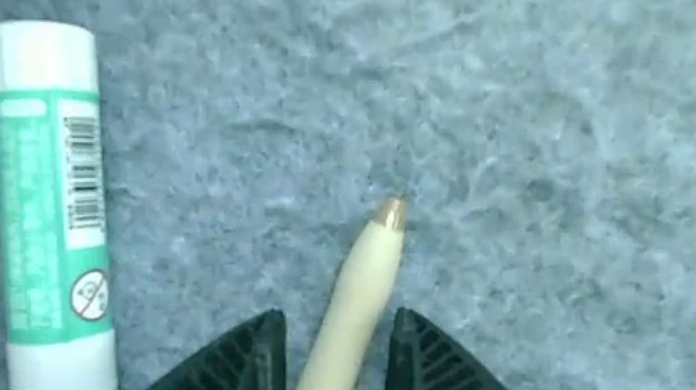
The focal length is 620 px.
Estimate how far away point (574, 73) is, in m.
0.123
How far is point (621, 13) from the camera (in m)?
0.122
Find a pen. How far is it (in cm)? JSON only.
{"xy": [366, 275], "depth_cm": 12.0}
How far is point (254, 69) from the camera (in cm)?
12.8
